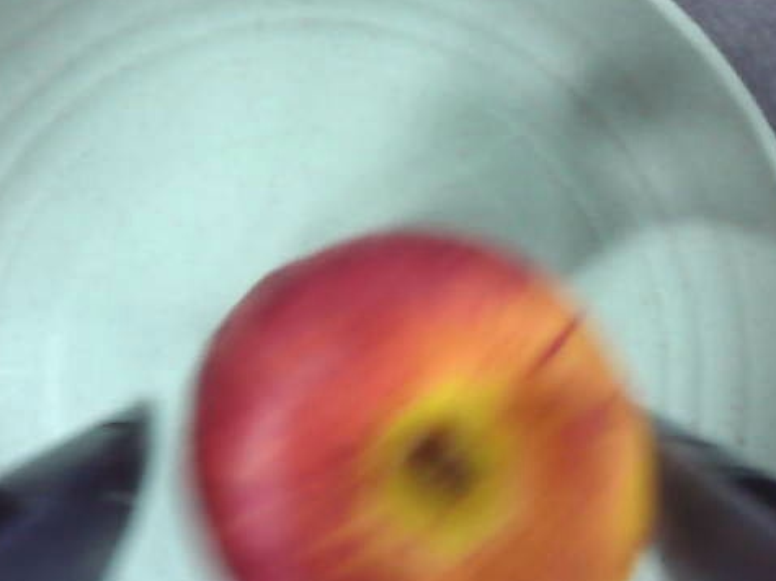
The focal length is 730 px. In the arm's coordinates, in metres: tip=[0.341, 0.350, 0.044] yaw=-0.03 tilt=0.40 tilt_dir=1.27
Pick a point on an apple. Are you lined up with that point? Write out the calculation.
Apple: pixel (422, 438)
Spot straight below the gripper: (389, 418)
Offset right in the picture ≈ -0.001 m
Offset up in the picture ≈ 0.005 m (measured parallel to the ground, though from here the point appears below the landing spot)
Picture right, in the arm's axes = (cos(yaw), sin(yaw)) = (cos(-0.03), sin(-0.03)) = (1.000, -0.030)
Picture up, in the arm's axes = (-sin(yaw), cos(yaw)) = (0.030, 1.000)
Move = offset right × picture right + offset up × picture up = -0.001 × (1.000, -0.030) + 0.005 × (0.030, 1.000) = (-0.001, 0.005) m
Target = tip + move = (0.341, 0.350) + (-0.001, 0.005) = (0.340, 0.355) m
Length of the move = √((-0.001)² + 0.005²) = 0.005 m
Lined up (within 0.02 m)? 0.005 < 0.02, so yes
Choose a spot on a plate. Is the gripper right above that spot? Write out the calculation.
Plate: pixel (169, 90)
Spot straight below the gripper: (389, 418)
Offset right in the picture ≈ -0.045 m
Offset up in the picture ≈ 0.065 m
Picture right, in the arm's axes = (cos(yaw), sin(yaw)) = (cos(-0.03), sin(-0.03)) = (1.000, -0.030)
Picture up, in the arm's axes = (-sin(yaw), cos(yaw)) = (0.030, 1.000)
Move = offset right × picture right + offset up × picture up = -0.045 × (1.000, -0.030) + 0.065 × (0.030, 1.000) = (-0.043, 0.066) m
Target = tip + move = (0.341, 0.350) + (-0.043, 0.066) = (0.298, 0.416) m
Length of the move = √((-0.043)² + 0.066²) = 0.079 m
Lined up (within 0.02 m)? 0.079 ≥ 0.02, so no
